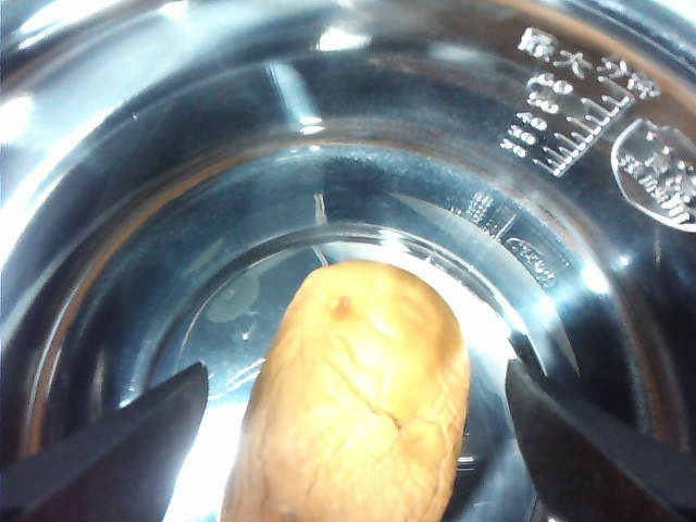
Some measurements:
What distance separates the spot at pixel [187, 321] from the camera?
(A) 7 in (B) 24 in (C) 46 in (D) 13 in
A

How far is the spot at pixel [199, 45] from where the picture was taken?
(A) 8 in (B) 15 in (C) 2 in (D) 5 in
D

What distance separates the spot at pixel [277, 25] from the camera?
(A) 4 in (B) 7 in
A

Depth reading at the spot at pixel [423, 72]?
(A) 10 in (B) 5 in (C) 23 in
B

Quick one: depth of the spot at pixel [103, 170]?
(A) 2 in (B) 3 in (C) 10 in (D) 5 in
D

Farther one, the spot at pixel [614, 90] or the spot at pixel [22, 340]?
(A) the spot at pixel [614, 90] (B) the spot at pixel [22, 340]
B

